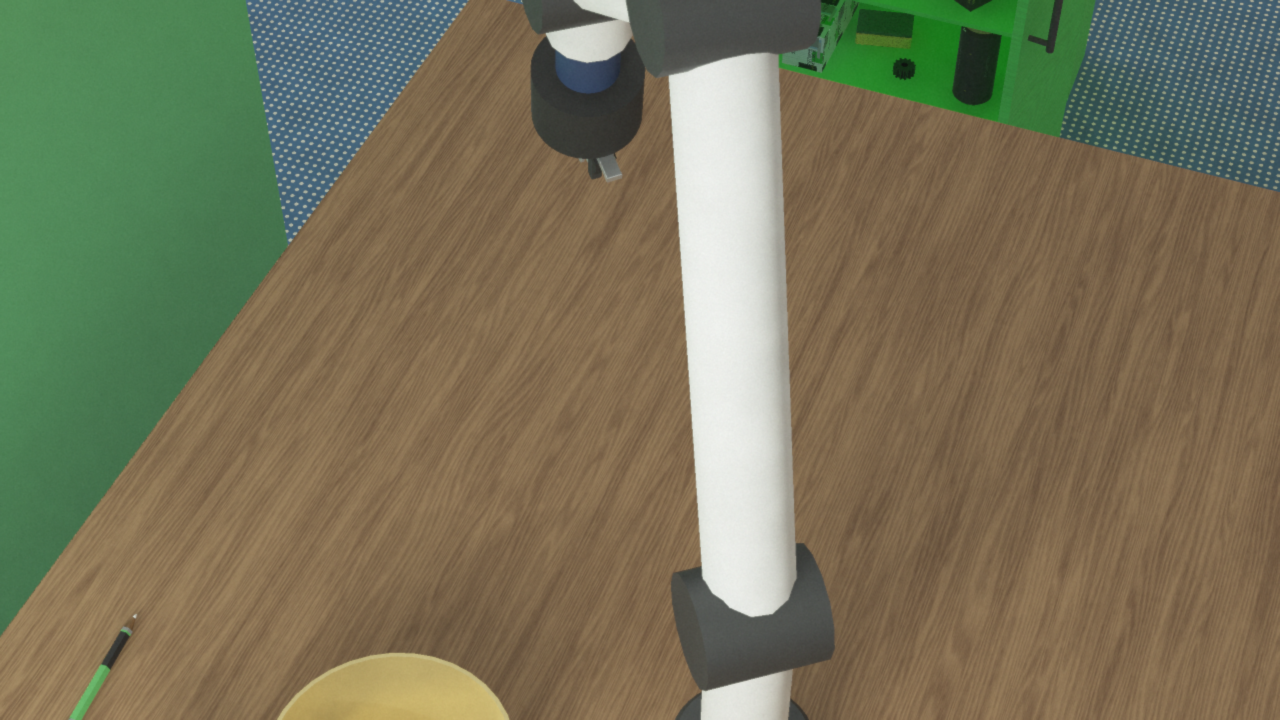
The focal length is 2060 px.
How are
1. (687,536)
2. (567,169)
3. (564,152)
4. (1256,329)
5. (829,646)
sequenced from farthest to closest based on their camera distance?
(567,169) > (1256,329) > (687,536) > (564,152) > (829,646)

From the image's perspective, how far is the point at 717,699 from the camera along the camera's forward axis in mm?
1387

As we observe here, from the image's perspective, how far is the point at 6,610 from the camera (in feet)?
7.017

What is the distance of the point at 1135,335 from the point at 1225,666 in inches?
13.52

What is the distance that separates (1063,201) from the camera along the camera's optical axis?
1898 mm

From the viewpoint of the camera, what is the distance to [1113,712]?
1.521 m

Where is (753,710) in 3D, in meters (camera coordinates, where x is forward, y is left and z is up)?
(1.382, -0.076, -0.235)

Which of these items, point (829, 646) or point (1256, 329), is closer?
point (829, 646)

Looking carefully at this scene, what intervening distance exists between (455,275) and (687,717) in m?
0.524

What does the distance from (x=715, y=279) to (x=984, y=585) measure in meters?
0.528

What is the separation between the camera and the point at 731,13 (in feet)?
3.518

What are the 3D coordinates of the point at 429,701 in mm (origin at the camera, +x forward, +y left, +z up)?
(1475, 151, -245)

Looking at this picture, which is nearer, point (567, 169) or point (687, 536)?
point (687, 536)

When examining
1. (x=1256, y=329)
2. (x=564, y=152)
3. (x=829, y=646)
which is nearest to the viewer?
(x=829, y=646)

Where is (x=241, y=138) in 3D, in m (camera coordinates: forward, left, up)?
(2.344, 0.454, 0.252)

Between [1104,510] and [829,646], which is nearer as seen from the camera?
[829,646]

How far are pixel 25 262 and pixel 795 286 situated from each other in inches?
29.60

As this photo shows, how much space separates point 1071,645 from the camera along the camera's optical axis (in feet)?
5.124

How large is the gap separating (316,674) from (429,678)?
13.0cm

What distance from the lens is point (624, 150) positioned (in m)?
1.946

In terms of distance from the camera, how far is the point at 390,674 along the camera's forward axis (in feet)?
4.773

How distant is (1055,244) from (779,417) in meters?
0.699

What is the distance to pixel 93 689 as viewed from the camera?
5.002 ft
